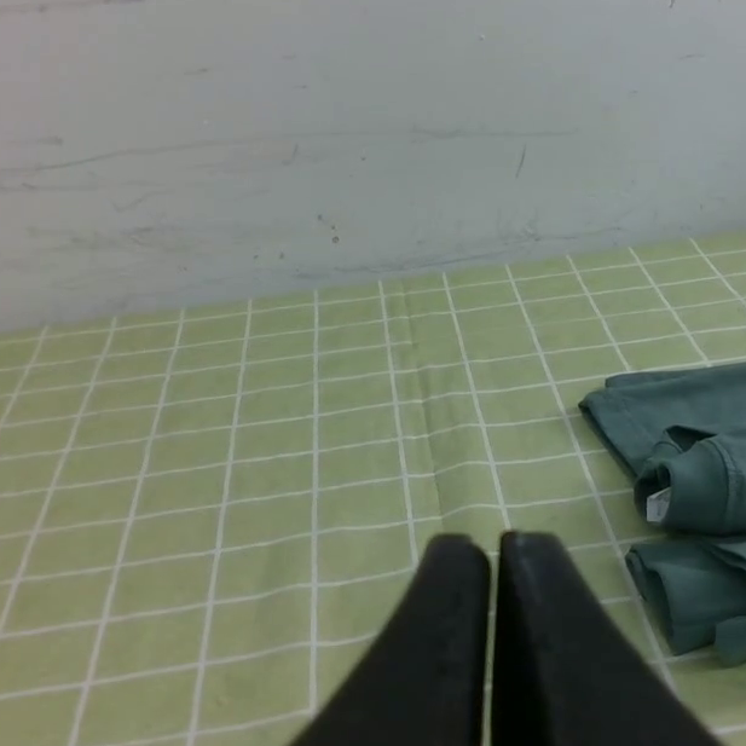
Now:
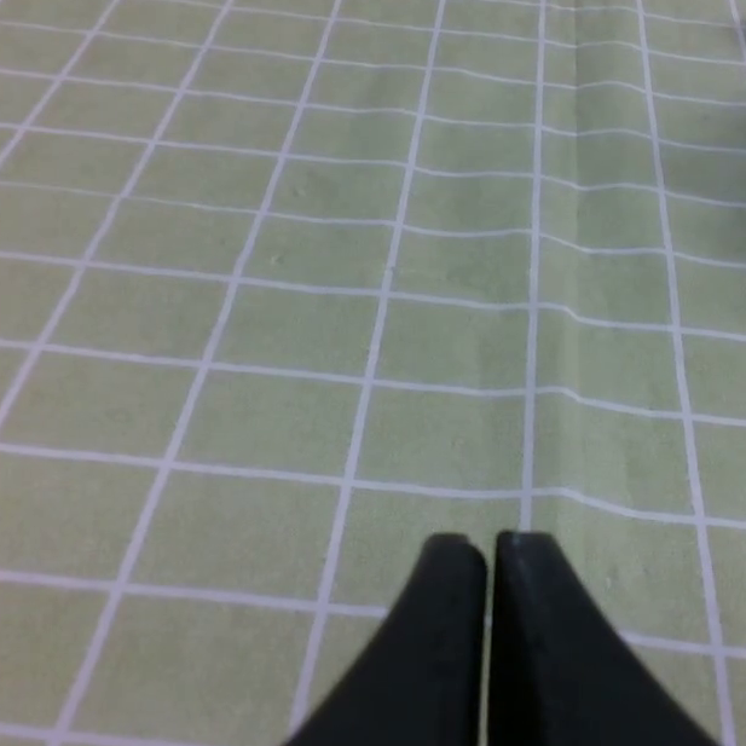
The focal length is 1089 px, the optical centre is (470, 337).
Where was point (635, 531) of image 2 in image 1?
out of view
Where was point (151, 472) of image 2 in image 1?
out of view
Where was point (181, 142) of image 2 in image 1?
[112, 676]
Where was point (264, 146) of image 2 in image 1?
[184, 659]
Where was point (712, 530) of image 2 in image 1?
out of view
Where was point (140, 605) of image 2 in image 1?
out of view
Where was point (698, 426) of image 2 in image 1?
out of view
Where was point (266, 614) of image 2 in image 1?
out of view
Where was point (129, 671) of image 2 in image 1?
out of view
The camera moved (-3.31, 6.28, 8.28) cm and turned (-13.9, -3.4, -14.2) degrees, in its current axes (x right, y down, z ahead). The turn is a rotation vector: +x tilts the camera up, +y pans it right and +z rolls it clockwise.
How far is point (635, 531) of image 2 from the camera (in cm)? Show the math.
Match in image 1: out of view, so can't triangulate
Depth ≈ 28.4 cm
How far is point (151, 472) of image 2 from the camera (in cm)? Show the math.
Match in image 1: out of view, so can't triangulate
Depth ≈ 28.6 cm
